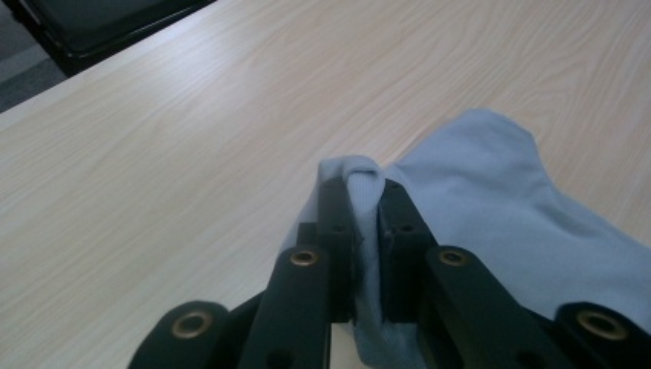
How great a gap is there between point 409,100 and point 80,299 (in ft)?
1.041

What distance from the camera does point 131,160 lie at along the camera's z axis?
283 millimetres

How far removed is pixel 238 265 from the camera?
24.6 centimetres

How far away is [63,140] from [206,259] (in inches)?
6.90

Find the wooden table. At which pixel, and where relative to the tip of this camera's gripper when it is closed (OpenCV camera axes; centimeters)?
[192, 154], offset (-12.5, -3.4, 17.5)

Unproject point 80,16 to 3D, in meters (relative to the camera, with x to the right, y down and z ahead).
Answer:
(-0.523, -0.359, 0.705)

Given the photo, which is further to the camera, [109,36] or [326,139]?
[109,36]

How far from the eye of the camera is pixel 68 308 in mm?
227

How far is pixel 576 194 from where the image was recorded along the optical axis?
0.287 m

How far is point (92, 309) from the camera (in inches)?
8.93

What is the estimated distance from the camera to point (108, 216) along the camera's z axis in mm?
259

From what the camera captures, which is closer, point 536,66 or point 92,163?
point 92,163

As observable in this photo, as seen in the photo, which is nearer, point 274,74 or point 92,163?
point 92,163

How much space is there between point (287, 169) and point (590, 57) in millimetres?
368

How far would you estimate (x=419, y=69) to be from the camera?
35.2cm

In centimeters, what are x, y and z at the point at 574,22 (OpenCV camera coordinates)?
(30.5, -19.9, 40.5)

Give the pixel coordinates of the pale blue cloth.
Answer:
[492, 208]

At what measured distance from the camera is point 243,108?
0.316 m

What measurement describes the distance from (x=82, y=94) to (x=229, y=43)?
5.93 inches
